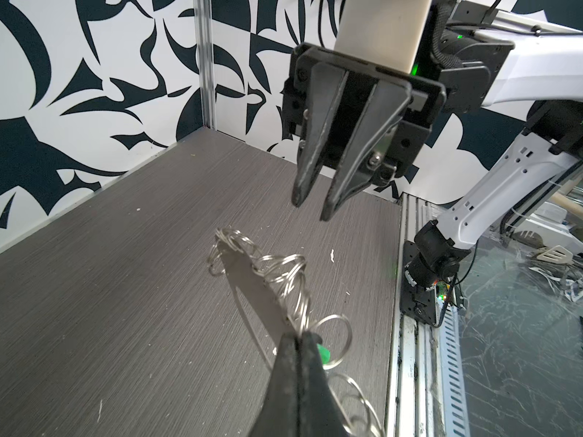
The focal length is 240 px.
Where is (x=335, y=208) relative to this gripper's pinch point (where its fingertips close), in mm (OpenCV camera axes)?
(22, -53, 29)

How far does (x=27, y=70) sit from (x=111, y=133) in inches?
7.21

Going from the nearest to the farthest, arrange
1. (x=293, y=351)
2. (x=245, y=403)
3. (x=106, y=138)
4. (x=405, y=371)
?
(x=293, y=351)
(x=245, y=403)
(x=405, y=371)
(x=106, y=138)

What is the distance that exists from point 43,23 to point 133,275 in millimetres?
436

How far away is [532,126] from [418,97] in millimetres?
333

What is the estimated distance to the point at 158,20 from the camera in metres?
0.599

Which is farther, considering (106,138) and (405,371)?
(106,138)

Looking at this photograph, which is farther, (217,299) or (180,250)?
(180,250)

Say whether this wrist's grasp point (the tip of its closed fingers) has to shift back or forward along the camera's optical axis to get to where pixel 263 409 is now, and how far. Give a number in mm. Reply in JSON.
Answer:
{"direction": "back", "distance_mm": 30}

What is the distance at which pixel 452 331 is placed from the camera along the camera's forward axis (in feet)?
1.609

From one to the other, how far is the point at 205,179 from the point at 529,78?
649 millimetres

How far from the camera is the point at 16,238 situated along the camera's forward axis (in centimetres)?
47.7

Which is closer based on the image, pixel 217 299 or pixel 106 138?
pixel 217 299

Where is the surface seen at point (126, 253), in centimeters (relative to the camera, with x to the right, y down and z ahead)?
(-32.6, 6.4, 49.0)

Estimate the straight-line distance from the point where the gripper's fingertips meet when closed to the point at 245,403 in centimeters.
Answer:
34.5

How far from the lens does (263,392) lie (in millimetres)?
379

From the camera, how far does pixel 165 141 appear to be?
2.508 ft

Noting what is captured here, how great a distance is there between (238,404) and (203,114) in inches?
32.81

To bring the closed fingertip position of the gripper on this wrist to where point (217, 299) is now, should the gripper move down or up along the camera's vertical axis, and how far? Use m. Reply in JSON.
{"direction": "down", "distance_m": 0.093}

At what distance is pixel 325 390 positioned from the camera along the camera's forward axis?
0.225 ft

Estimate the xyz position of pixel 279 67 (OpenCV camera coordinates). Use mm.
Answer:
(-34, -420, 713)

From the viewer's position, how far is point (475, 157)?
0.654 metres

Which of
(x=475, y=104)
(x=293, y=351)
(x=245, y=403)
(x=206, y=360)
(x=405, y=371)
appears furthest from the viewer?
(x=405, y=371)

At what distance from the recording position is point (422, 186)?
2.490ft

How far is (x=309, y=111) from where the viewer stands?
0.130m

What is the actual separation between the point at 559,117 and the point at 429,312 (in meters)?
0.367

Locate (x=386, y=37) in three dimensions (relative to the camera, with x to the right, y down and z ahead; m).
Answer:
(0.057, -0.102, 0.141)
